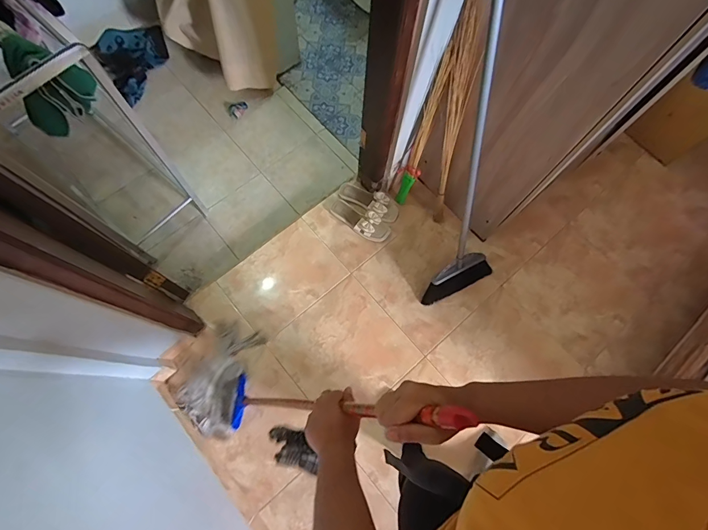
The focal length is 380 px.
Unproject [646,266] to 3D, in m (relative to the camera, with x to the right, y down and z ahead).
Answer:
(1.142, 0.006, 1.477)

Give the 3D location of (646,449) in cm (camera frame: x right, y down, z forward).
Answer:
(17.6, 11.1, 22.8)

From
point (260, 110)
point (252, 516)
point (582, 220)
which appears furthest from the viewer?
point (260, 110)

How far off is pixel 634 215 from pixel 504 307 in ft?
2.202

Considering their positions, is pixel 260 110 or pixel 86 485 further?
pixel 260 110

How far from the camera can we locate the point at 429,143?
1.356m

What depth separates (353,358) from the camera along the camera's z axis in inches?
52.13

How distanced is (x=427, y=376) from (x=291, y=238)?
71.4 cm

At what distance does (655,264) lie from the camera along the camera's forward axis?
1.478m

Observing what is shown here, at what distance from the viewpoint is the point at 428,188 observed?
4.904 ft

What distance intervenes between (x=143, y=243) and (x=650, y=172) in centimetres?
210.9

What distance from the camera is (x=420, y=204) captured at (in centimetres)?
150.3

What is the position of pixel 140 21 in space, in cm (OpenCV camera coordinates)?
(-104.0, -118.4, 184.3)

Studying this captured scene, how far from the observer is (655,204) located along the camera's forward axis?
59.92 inches

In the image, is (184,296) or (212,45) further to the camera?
(212,45)

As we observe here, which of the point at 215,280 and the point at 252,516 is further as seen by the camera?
the point at 215,280

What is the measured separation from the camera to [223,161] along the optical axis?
1.634 meters

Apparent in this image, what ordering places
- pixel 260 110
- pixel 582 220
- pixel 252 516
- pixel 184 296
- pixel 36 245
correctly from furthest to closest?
pixel 260 110 > pixel 582 220 > pixel 184 296 > pixel 252 516 > pixel 36 245

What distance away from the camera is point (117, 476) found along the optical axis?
722 mm

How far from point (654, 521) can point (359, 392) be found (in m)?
1.145

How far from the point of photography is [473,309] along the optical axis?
1.398 metres

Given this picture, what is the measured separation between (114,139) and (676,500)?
2.023m

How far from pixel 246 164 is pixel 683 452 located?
165.6cm
